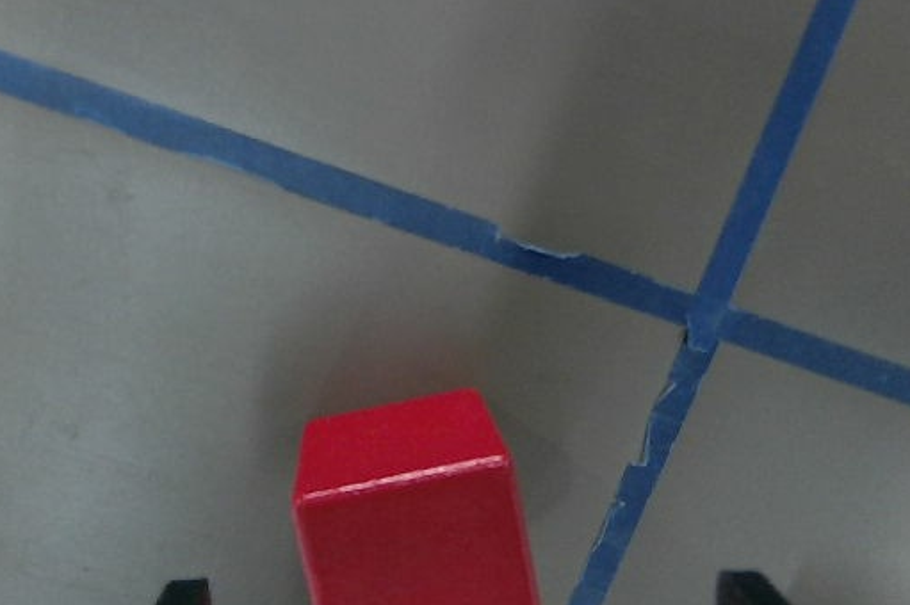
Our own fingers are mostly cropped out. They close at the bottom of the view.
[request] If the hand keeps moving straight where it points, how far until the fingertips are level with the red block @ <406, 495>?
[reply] approximately 1.9cm
